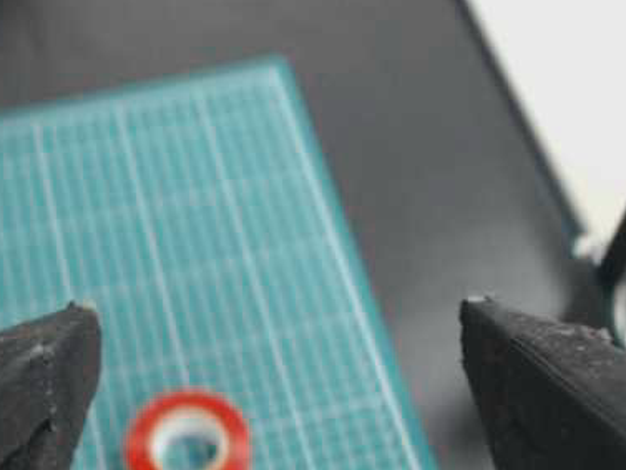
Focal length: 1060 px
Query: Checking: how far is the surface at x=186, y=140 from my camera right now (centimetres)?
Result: 63.4 centimetres
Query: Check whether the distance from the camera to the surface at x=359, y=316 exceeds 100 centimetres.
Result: no
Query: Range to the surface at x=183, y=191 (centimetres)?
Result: 61.2 centimetres
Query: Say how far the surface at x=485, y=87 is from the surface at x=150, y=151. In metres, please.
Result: 0.212 metres
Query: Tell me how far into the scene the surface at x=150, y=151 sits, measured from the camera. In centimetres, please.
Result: 62.8 centimetres
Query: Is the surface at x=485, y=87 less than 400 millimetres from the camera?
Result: no
